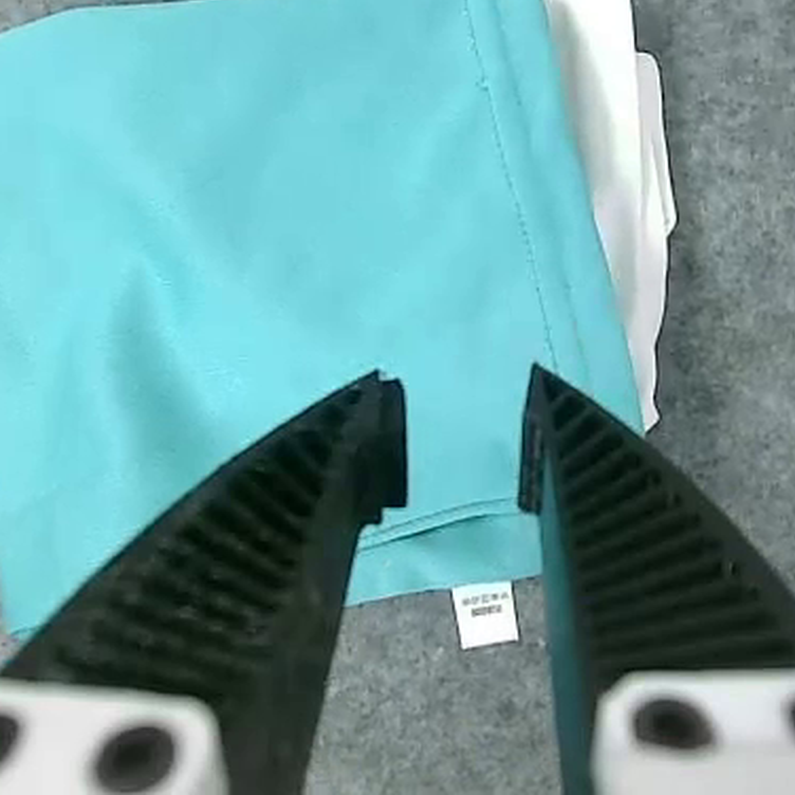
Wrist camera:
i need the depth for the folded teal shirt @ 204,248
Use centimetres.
22.4
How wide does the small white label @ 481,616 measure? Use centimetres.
1.4
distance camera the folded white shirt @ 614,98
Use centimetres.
24.9
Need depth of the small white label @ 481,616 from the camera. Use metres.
0.222
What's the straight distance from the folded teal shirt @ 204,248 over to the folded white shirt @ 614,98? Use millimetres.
110
